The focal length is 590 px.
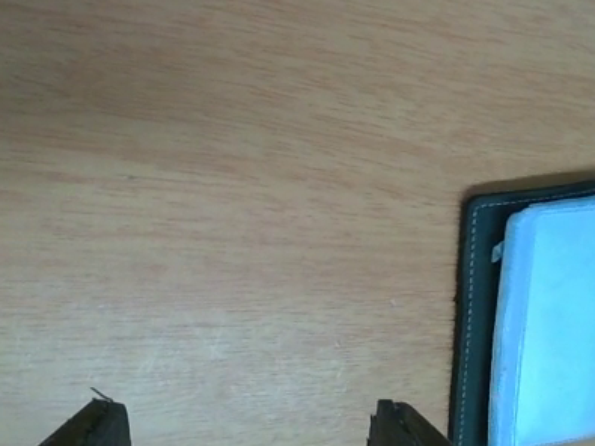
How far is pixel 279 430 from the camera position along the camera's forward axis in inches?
7.57

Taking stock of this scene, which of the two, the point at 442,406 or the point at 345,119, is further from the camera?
the point at 442,406

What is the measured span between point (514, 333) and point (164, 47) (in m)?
0.152

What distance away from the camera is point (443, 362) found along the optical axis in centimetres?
21.7

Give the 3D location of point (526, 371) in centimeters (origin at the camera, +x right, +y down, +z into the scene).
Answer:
(8.2, 5.3, 21.9)

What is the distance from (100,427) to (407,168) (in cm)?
13.5

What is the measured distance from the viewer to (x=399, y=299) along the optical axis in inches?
7.96

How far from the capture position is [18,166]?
0.141m

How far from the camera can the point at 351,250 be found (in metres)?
0.189

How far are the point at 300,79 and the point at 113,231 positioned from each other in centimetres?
6.8

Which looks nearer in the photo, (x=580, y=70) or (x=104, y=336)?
(x=104, y=336)

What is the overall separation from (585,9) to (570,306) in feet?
0.340

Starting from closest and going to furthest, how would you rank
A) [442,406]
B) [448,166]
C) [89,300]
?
1. [89,300]
2. [448,166]
3. [442,406]

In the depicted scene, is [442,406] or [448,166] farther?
[442,406]

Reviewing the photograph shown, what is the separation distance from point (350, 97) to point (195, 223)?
0.195 feet

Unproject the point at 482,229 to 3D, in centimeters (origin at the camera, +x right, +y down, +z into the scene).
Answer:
(6.3, 0.2, 20.6)

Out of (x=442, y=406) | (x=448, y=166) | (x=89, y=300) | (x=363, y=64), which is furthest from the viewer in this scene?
(x=442, y=406)

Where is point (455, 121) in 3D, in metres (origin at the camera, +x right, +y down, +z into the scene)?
(0.051, -0.033, 0.196)

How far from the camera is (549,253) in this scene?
0.210m

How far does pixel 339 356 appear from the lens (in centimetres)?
19.6

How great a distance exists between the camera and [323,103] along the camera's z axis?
17.4 cm

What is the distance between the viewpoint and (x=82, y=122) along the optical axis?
14.5 cm

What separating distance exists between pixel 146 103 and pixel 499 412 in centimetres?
16.5
